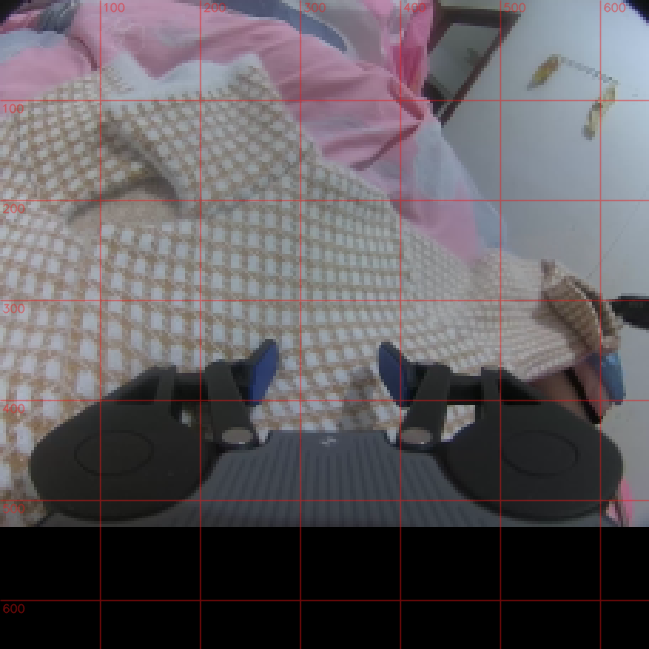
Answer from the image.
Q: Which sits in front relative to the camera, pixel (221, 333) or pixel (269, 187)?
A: pixel (221, 333)
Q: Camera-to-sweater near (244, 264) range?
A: 16.4 centimetres
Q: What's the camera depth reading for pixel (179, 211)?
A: 15.9 centimetres
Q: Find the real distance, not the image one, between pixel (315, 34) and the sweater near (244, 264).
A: 31.4 centimetres
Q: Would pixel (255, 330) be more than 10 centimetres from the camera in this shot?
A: yep
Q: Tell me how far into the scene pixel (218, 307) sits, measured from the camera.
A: 14.1 centimetres
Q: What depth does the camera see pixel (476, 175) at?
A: 136.6 centimetres
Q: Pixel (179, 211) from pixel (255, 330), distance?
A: 8.3 centimetres
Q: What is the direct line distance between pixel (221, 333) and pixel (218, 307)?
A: 1.3 centimetres
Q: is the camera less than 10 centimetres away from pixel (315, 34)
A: nope
